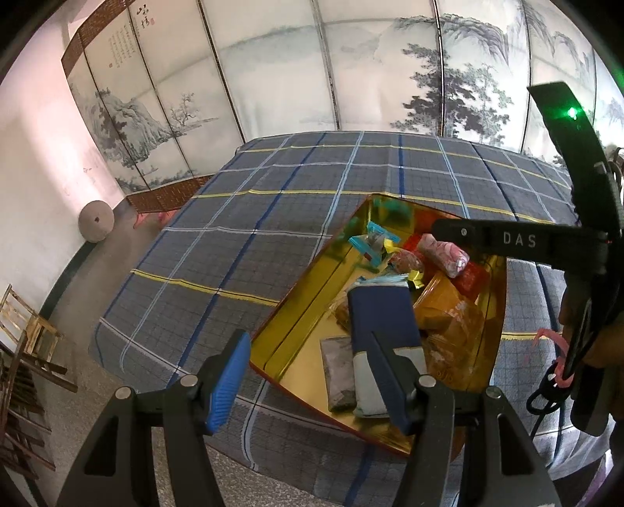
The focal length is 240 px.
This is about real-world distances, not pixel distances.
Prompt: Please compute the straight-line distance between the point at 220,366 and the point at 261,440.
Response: 136 millimetres

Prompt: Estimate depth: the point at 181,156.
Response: 1276 millimetres

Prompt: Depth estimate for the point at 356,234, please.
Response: 273 millimetres

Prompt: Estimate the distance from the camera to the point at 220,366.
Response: 82 millimetres

